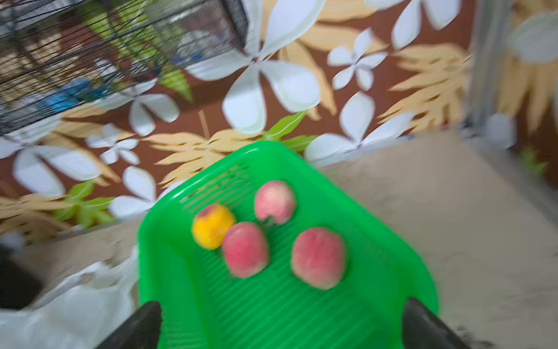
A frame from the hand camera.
- distance from the spot at (203, 267) to the spot at (492, 241) (centimeters): 41.4
- depth to the spot at (198, 187) (centimeters): 45.1
- Euclidean the spot at (18, 289)–the spot at (55, 196) (centimeters): 20.0
- the spot at (18, 289) z distance from camera (centimeters): 47.4
- the spot at (344, 302) / the spot at (198, 187) distance (centimeters): 29.1
